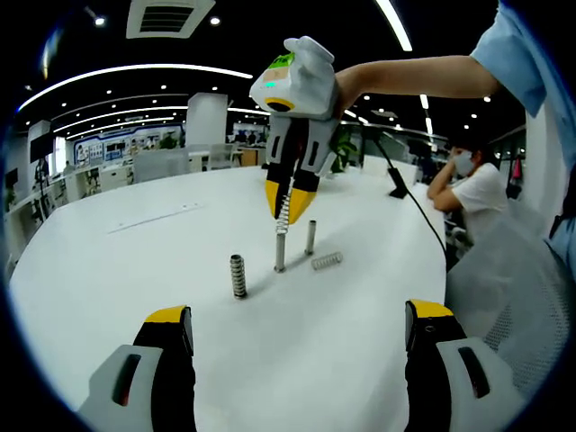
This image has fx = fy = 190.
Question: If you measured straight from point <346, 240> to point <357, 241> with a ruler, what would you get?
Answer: 2.4 centimetres

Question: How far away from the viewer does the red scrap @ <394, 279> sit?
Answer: I can't find the red scrap in this picture.

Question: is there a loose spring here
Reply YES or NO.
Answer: YES

